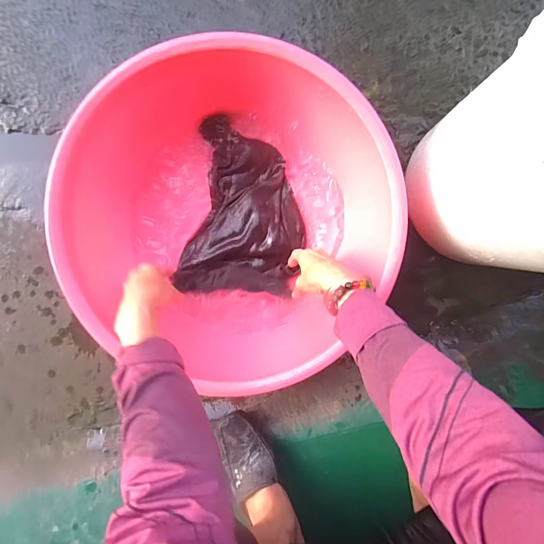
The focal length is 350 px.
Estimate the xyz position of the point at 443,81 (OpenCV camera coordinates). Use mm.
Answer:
(302, -336, 618)

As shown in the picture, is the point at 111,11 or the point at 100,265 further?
the point at 111,11

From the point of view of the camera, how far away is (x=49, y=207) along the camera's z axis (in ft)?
1.514

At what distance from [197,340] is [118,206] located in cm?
25.7

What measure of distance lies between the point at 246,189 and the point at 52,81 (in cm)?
38.7

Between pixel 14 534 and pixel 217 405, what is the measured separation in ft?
1.297

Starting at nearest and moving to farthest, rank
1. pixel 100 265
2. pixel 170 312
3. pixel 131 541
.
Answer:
pixel 131 541 < pixel 100 265 < pixel 170 312

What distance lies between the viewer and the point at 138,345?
1.232 feet

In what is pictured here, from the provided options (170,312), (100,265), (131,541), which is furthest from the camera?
(170,312)

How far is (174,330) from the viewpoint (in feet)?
1.962

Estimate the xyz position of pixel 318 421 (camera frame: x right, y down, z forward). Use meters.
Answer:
(0.080, 0.255, 0.599)

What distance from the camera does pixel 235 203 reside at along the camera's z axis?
0.599 metres

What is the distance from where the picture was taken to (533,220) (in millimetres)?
344

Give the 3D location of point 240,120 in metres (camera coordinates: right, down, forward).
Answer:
(-0.053, -0.255, 0.592)

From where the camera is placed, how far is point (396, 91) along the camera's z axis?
621 mm

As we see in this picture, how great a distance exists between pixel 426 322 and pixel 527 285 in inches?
7.37

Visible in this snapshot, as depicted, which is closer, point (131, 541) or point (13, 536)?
point (131, 541)

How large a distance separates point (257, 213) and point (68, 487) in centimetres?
56.5

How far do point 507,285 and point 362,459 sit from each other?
39.5cm

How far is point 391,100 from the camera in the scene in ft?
2.017

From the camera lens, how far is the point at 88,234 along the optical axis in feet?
1.665

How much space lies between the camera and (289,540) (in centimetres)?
48.5
